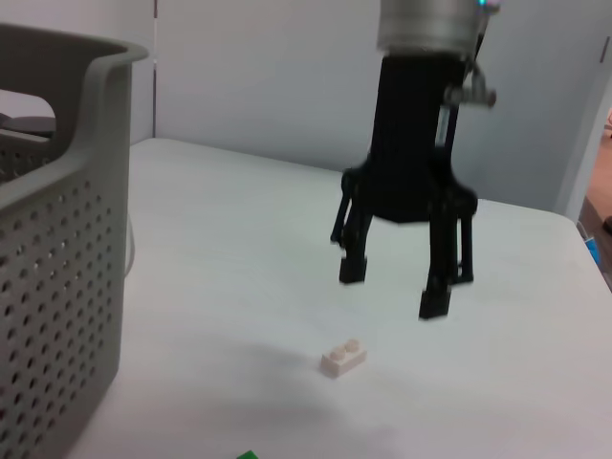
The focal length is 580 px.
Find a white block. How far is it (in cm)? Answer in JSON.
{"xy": [343, 359], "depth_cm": 38.9}
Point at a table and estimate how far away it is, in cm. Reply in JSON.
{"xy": [240, 249], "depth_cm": 55.0}
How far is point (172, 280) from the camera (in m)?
0.478
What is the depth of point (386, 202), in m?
0.325
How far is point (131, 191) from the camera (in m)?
0.651
